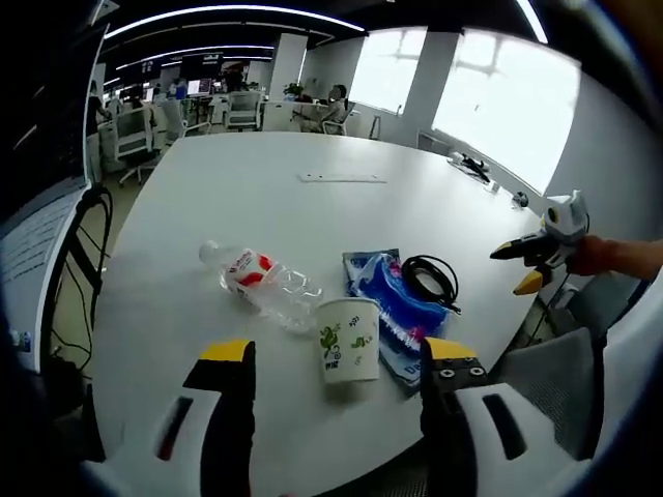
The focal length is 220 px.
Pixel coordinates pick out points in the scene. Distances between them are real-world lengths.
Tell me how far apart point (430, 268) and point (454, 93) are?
9.716 feet

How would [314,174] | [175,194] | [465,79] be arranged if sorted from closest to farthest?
[175,194] < [314,174] < [465,79]

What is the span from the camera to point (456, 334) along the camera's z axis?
0.277 meters

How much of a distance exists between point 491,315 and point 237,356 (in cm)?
41.4

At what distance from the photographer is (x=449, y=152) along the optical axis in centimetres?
231.4

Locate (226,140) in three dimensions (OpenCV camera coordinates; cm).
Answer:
(-46.4, -44.3, 74.4)

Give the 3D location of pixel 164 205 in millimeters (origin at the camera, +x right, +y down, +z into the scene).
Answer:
(-376, -89, 355)

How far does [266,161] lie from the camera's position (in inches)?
24.26

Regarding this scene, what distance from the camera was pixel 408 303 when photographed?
10.38 inches

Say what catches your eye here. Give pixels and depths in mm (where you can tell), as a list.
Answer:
- thin flat strip [342,178]: 610 mm
- clear plastic bottle [258,280]
- white paper cup [347,340]: 186 mm
- coiled black cable [429,280]
- white table [310,207]: 453 mm
- blue packet [390,300]: 271 mm

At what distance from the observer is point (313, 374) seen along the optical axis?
205mm

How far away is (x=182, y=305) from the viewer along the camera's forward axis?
0.221m

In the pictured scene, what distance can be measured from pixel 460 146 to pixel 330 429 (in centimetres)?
295.7

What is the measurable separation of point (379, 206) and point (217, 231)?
373 mm

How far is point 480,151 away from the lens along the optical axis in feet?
6.659

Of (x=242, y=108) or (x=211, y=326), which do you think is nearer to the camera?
(x=211, y=326)

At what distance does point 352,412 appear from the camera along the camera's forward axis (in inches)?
7.04

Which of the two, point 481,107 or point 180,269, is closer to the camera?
point 180,269
